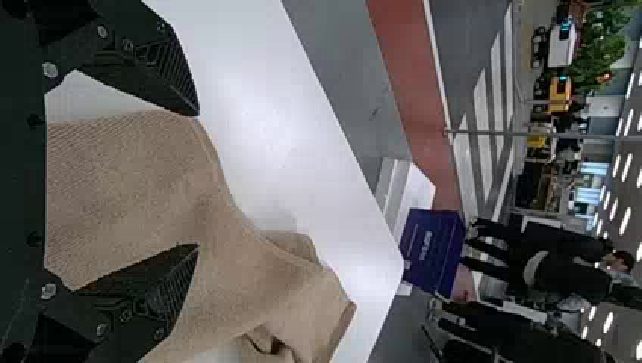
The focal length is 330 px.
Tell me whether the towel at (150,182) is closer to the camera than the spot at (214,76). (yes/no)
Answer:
yes
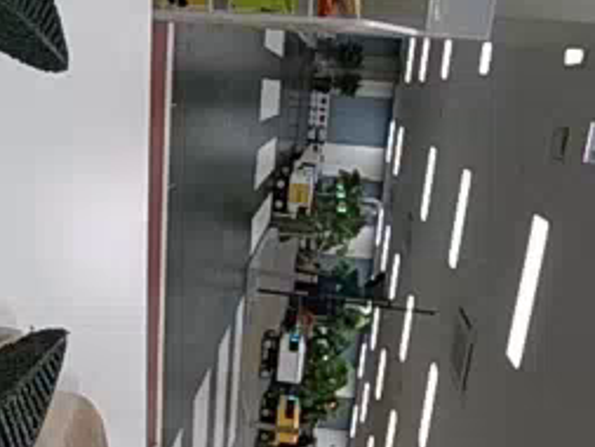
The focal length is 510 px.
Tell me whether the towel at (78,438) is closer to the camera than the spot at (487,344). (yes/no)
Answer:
yes
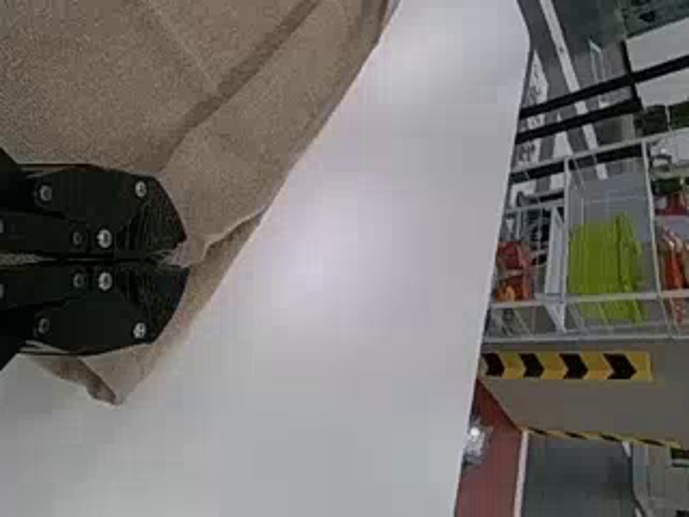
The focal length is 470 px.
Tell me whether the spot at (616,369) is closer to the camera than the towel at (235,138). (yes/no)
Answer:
no
